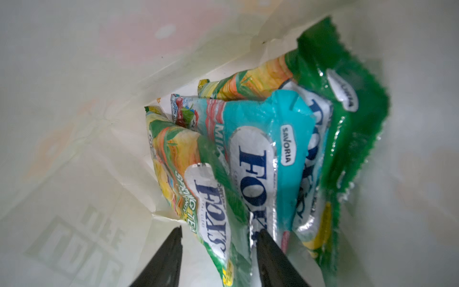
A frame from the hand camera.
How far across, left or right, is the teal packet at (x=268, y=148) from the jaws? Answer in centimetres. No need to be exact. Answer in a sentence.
I need to move sideways to line up with the teal packet at (x=268, y=148), and the move is 3 cm right.
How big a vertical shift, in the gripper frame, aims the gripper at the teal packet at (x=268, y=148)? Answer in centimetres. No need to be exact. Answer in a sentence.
In the wrist camera image, the vertical offset of the teal packet at (x=268, y=148) from the gripper's pointing line is 5 cm up.
